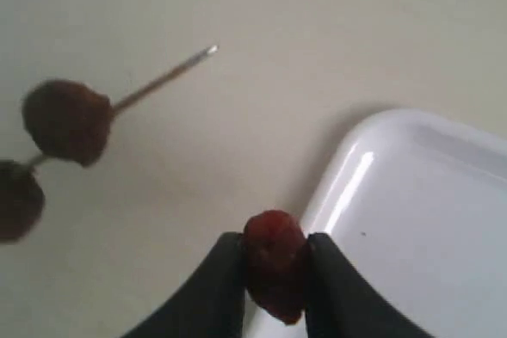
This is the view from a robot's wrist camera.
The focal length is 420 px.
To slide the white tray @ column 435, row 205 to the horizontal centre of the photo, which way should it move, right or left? left
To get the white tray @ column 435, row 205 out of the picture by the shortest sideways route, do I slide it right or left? right
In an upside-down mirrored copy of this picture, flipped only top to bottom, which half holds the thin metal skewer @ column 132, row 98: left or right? left
